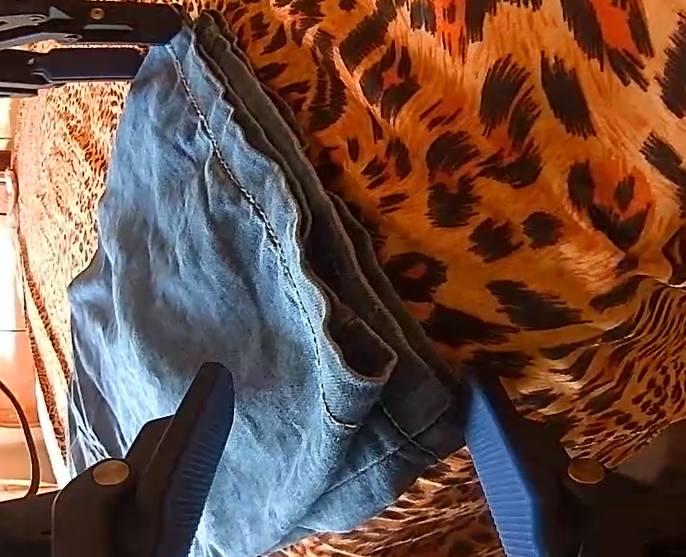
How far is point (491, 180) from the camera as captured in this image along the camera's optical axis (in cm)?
11.2

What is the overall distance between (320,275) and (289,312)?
0.018 m

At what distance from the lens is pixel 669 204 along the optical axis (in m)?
0.085

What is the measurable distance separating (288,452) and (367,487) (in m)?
0.031

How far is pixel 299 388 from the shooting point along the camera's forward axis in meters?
0.148

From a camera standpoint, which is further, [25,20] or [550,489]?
[25,20]

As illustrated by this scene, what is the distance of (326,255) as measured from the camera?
13.9 cm

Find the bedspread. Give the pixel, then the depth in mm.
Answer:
(575,3), 87 mm

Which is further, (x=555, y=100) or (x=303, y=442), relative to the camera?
(x=303, y=442)

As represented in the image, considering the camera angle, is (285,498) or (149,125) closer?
(285,498)

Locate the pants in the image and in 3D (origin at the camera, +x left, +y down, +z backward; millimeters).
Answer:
(228, 269), at (39, -3, -174)

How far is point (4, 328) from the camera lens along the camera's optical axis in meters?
2.056

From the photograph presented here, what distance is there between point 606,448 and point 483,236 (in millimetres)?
113

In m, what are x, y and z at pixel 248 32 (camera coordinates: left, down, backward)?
(0.038, -0.099, -0.186)

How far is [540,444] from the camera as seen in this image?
0.088 meters

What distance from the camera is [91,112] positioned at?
420mm

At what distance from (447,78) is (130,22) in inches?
5.84

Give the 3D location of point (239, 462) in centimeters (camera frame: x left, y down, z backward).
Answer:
(3.9, 7.1, -18.4)

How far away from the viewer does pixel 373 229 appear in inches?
5.55
